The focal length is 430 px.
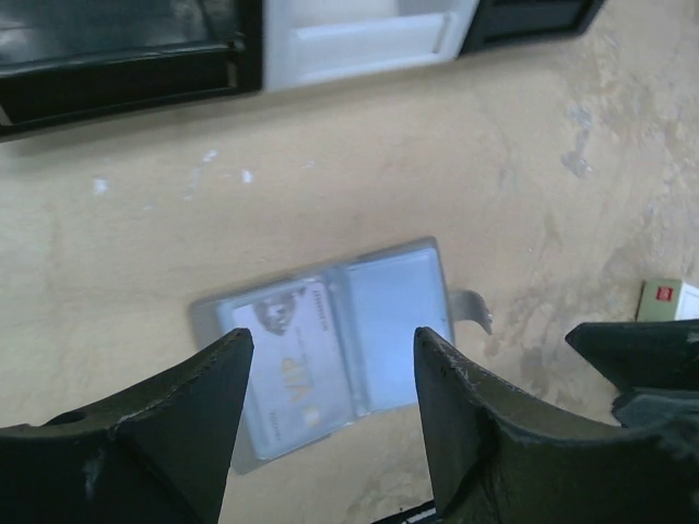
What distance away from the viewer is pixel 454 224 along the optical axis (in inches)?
11.76

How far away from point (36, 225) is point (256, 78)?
0.400 feet

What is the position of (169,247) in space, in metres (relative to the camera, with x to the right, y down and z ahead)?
(-0.096, -0.010, 0.219)

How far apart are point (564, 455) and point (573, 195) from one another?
1.157 ft

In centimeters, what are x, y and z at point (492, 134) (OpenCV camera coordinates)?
(10.0, -9.6, 30.9)

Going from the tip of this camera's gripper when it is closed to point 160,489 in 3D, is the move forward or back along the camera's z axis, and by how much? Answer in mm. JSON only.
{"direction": "back", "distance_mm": 72}

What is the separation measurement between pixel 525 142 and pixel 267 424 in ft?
0.892

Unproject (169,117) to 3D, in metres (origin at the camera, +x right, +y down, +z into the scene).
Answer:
(-0.094, -0.076, 0.215)

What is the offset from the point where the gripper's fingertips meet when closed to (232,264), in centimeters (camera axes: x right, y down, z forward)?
(-5.9, -2.5, 8.6)

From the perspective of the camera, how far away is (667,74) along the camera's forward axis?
1.309ft

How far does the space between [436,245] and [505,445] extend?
0.235m

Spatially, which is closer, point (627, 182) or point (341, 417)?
point (341, 417)

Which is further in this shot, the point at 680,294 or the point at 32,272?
the point at 680,294

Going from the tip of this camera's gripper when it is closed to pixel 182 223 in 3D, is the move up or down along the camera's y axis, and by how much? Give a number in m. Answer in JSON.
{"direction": "up", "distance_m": 0.047}

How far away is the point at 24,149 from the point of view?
0.623 ft

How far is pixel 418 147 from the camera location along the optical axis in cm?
28.2

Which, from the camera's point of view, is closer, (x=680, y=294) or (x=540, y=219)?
(x=540, y=219)

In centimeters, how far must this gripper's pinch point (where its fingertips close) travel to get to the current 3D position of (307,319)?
9.8

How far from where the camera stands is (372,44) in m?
0.217

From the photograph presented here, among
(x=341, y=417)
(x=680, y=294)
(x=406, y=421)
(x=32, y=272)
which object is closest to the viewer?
(x=32, y=272)

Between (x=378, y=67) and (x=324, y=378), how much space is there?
17.9 centimetres

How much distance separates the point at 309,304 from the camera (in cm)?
24.4

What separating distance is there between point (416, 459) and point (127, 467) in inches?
10.61

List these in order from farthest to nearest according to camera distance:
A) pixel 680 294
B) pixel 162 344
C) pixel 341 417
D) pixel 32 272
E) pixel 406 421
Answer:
pixel 680 294, pixel 406 421, pixel 341 417, pixel 162 344, pixel 32 272

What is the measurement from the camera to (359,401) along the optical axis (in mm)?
266

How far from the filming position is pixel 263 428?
24.1 centimetres

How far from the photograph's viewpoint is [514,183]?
1.055 feet
